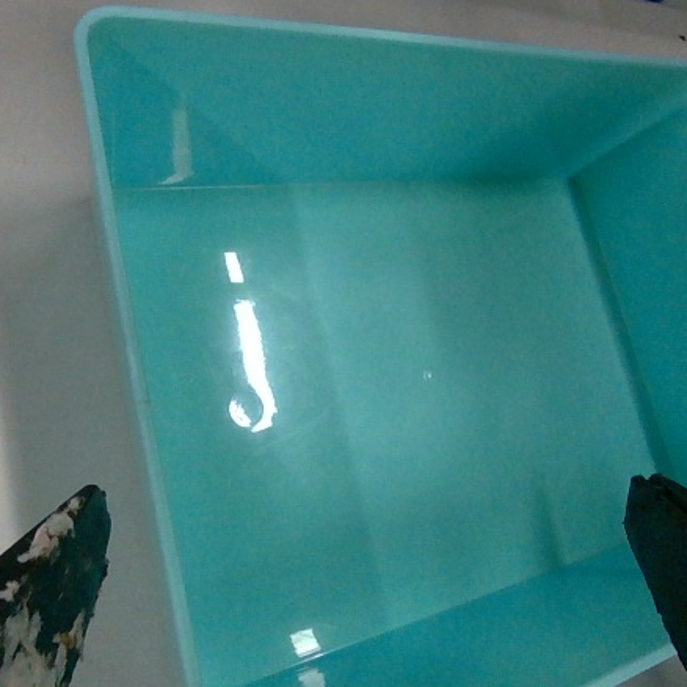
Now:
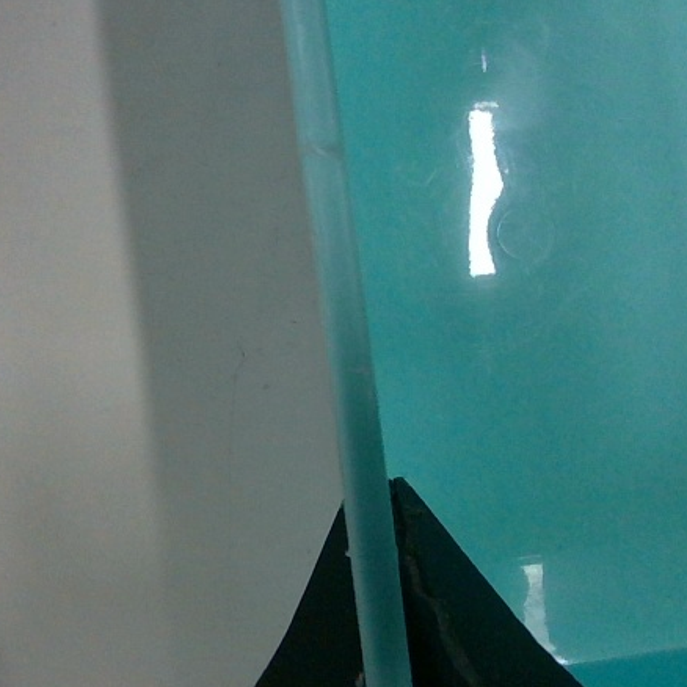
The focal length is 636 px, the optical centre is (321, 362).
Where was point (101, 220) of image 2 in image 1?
out of view
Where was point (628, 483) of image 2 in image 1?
[306, 586]
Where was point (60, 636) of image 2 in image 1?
out of view
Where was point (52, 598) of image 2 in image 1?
out of view
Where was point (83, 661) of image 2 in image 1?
out of view
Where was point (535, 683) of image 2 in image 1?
on the gripper
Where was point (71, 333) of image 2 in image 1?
out of view
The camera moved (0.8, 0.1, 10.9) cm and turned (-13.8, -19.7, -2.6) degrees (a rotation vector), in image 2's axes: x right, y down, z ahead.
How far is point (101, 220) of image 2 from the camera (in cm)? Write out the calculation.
Same point in image 1: out of view, so can't triangulate
Depth by eye ≈ 16.8 cm
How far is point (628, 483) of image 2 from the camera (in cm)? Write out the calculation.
Same point in image 1: (306, 586)
Lens distortion: small
Without the rotation = (306, 586) rotated by (13.8, 19.7, 2.6) degrees = (521, 434)
Shift in x = 521 - 628 = -107 px
Pixels from centre = 521 - 321 = 200 px
Depth = (focal length · move right - pixels from centre · move ahead) / shift = (636 · 0.8 - 200 · 10.9) / (-107) = (508.8 - 2180) / (-107) = -1671.2 / (-107) = 15.6 cm
